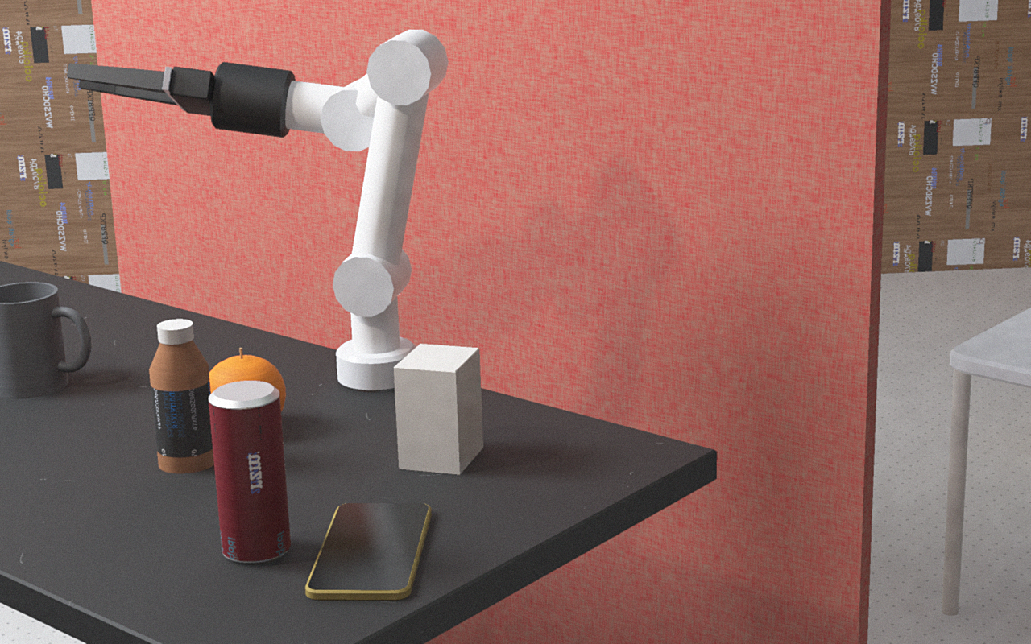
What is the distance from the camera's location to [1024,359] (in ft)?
8.939

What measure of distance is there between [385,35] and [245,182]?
33.9cm

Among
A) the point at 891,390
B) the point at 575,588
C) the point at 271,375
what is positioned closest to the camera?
the point at 271,375

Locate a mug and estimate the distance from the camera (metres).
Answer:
[35,340], 1.689 metres

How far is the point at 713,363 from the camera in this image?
1.817m

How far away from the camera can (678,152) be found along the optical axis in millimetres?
1778

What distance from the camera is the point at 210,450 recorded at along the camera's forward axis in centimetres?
151.5

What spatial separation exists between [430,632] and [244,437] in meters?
0.200

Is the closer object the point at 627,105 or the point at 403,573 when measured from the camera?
the point at 403,573

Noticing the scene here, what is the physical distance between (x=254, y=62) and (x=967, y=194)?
303.7 cm

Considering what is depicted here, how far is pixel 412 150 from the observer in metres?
1.632

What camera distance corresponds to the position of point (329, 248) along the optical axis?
2.162m

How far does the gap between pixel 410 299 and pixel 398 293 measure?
1.341ft

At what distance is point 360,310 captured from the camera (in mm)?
1669

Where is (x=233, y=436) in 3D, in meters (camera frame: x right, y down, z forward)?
(-0.210, 0.086, 1.291)

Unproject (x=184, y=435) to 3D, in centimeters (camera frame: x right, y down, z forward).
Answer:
(-28.5, 9.8, 149.5)

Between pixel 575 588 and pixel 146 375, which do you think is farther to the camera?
pixel 575 588

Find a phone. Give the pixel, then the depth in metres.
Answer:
(370, 552), 1.323 metres

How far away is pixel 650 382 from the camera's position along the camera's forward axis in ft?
6.166
